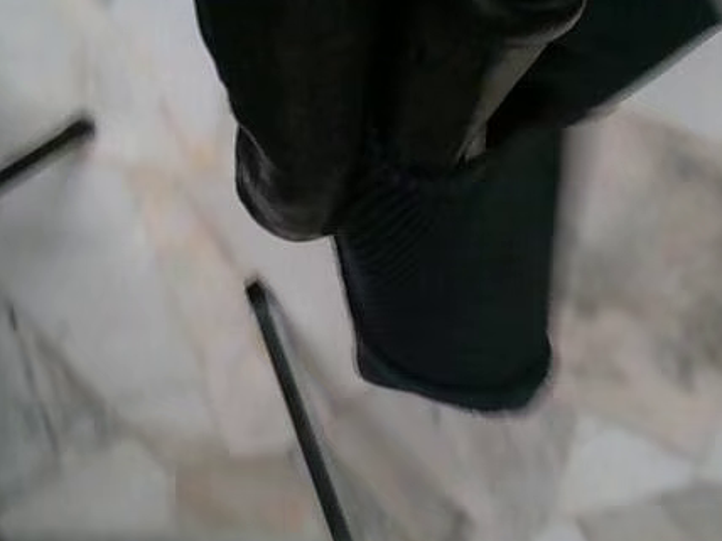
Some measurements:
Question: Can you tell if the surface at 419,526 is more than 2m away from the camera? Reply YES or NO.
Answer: NO

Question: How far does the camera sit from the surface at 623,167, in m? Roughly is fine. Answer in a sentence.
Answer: The surface at 623,167 sits 0.67m from the camera.

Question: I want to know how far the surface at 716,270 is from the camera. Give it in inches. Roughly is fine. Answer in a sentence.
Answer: The camera is separated from the surface at 716,270 by 28in.

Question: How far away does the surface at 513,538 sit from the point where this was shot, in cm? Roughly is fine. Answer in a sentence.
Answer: The surface at 513,538 has a depth from the camera of 84cm.

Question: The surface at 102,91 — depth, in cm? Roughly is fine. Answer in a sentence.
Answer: From where the picture was taken, the surface at 102,91 is about 65cm away.

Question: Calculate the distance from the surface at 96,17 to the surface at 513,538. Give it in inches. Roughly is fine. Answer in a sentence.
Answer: The straight-line distance between the surface at 96,17 and the surface at 513,538 is 30in.

